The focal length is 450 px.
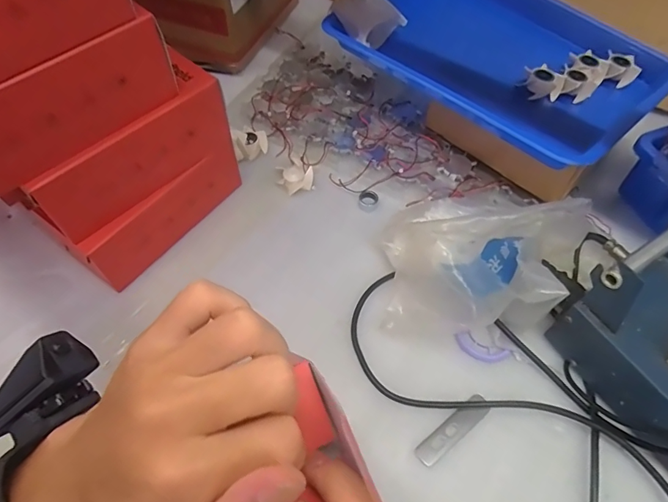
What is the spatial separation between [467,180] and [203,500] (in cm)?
44.7

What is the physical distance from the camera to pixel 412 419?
0.389 meters

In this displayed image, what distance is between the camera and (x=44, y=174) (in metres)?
0.339

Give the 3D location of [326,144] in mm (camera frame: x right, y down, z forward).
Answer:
(-9, -130, 548)

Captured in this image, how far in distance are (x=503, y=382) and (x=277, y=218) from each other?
28.2 cm

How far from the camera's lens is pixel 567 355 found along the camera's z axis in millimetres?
413

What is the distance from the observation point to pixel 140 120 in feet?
1.236

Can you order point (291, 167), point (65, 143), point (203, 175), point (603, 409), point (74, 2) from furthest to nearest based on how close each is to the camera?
point (291, 167), point (203, 175), point (603, 409), point (65, 143), point (74, 2)

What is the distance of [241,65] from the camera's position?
2.094 ft

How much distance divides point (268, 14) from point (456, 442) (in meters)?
0.616

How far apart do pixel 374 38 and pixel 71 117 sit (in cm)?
33.6

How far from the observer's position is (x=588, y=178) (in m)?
0.530

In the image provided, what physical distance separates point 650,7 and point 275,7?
603 millimetres

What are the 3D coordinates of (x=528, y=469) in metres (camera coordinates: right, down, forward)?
(0.157, 0.176, 0.363)

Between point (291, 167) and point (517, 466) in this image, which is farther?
point (291, 167)

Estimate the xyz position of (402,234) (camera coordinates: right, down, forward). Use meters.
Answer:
(0.069, -0.016, 0.449)

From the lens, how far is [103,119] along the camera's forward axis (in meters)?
0.350

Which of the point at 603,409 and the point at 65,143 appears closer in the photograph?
the point at 65,143

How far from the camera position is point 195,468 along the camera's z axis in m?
0.152

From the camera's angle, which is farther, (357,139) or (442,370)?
(357,139)

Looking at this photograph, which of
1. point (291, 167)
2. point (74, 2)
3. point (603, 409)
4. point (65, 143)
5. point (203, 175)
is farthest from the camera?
point (291, 167)

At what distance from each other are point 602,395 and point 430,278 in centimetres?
17.7

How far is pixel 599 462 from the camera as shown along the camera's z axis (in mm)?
362
